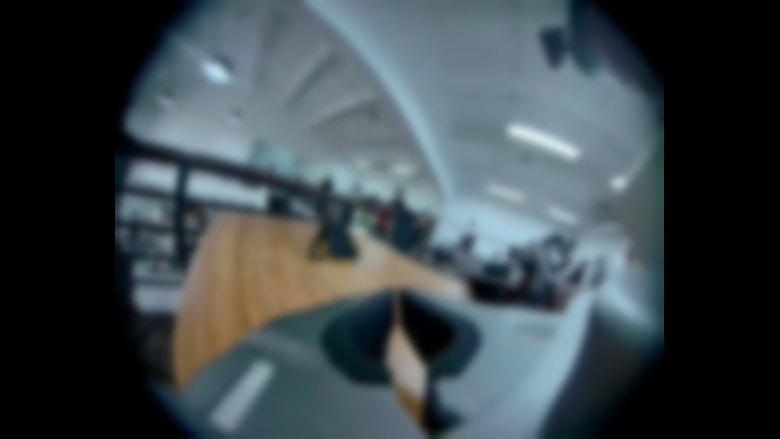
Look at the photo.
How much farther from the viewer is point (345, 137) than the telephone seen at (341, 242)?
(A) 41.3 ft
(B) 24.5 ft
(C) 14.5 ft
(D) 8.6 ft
(C)

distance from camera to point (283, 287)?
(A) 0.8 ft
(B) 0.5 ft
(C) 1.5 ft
(A)

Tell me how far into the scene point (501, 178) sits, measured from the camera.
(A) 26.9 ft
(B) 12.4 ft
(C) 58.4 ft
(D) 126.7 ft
(B)

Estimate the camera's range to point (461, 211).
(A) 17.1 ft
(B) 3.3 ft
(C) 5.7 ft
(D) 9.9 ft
(A)

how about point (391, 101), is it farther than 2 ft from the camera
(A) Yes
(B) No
(A)

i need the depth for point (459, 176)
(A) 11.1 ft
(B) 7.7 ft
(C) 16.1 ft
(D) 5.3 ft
(C)

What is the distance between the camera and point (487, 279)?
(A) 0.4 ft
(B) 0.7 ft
(A)

